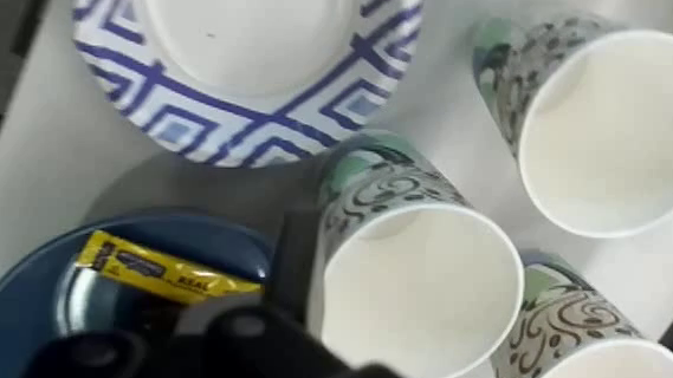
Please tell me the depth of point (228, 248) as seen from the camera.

45.8 centimeters

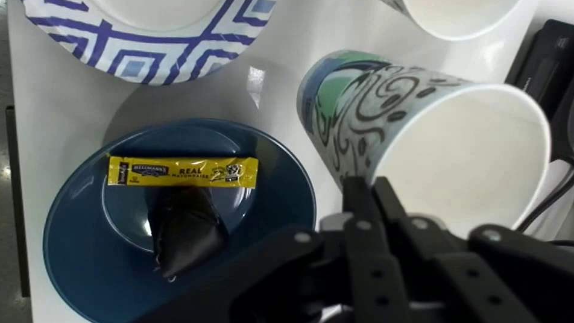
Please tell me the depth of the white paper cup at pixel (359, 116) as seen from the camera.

17.9 centimeters

